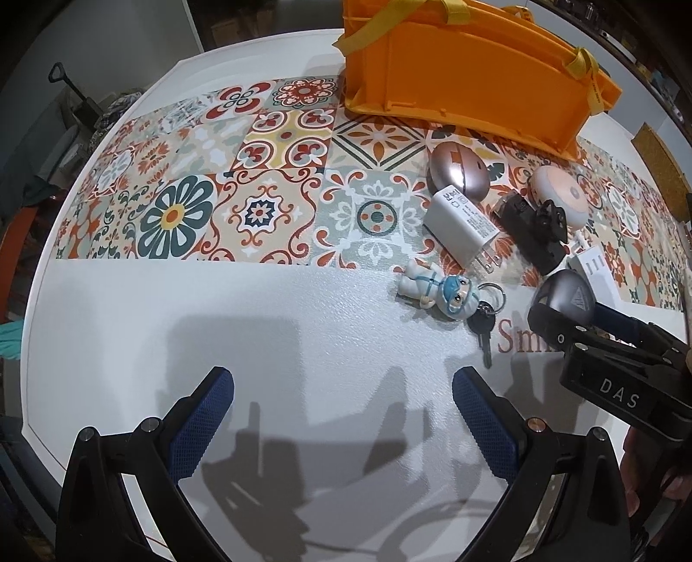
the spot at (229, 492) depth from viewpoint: 13.4 cm
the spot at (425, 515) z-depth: 12.5 cm
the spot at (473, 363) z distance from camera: 15.6 cm
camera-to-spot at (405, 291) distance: 16.3 cm
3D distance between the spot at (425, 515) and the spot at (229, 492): 13.4 cm
